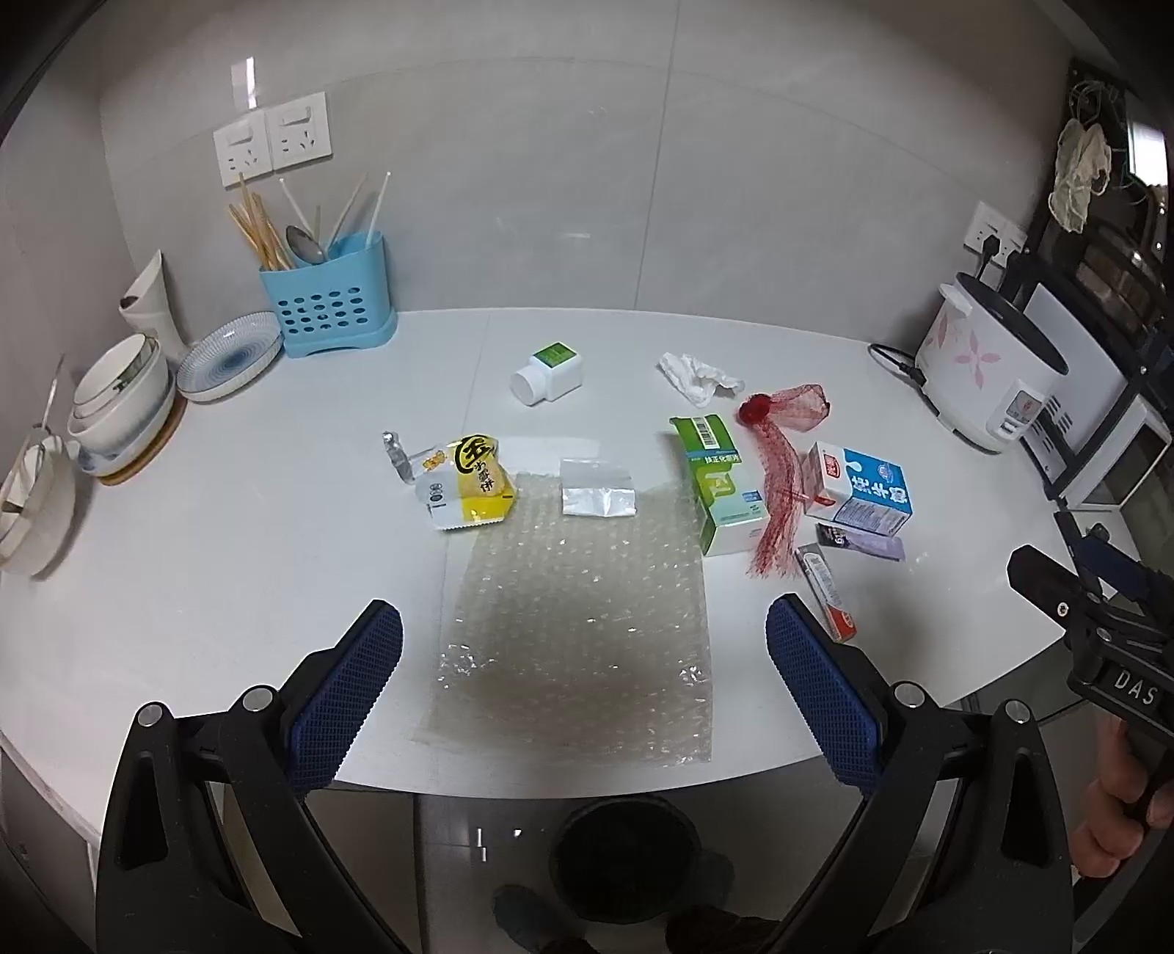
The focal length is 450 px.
Of right or left, which half of the picture contains the part of the blue utensil holder at (327, 304)?
Answer:
left
Is a rightward sweep from the image centre the one that risks meeting the blue milk carton at (863, 490)?
Answer:
yes
Measured horizontally, which side edge of the photo is a longer distance from the blue milk carton at (863, 490): right or left?
Answer:
left
